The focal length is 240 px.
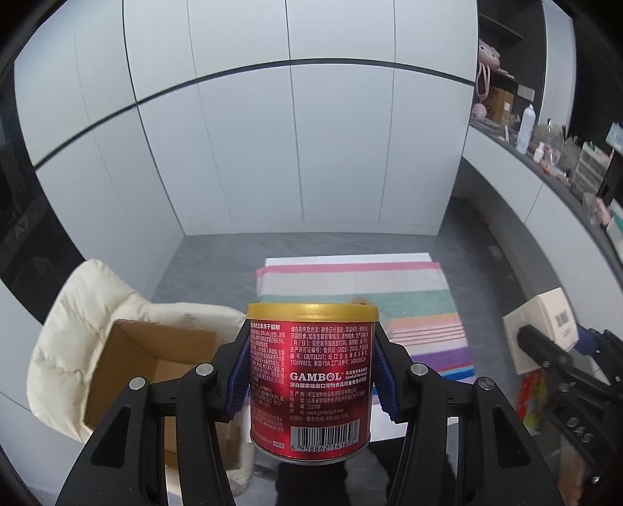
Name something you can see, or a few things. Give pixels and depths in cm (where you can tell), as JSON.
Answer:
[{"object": "red can", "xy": [311, 382], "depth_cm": 7.5}, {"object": "cream padded jacket", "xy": [78, 311]}, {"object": "cardboard box", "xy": [143, 357], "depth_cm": 50.2}, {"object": "cluttered counter", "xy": [564, 167]}]

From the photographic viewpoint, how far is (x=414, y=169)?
114.4 centimetres

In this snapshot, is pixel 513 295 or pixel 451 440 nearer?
pixel 451 440

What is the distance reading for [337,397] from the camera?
0.247 ft

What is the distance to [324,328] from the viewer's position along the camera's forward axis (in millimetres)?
79

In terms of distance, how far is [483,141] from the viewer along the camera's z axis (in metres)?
0.800

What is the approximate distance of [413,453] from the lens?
0.138 ft

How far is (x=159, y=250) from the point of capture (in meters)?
1.309

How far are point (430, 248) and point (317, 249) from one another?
72.3 centimetres

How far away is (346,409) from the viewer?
0.249 ft

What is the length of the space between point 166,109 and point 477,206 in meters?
2.377

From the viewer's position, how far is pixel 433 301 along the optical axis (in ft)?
2.028

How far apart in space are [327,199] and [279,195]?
0.275m

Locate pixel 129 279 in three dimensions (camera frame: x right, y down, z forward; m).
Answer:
(-0.985, 0.082, 1.032)

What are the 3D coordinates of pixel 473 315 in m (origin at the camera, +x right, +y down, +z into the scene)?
(0.875, 0.274, 1.044)

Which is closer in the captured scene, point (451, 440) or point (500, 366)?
point (451, 440)

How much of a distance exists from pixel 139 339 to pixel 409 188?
1.405m

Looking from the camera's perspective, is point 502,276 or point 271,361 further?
point 502,276
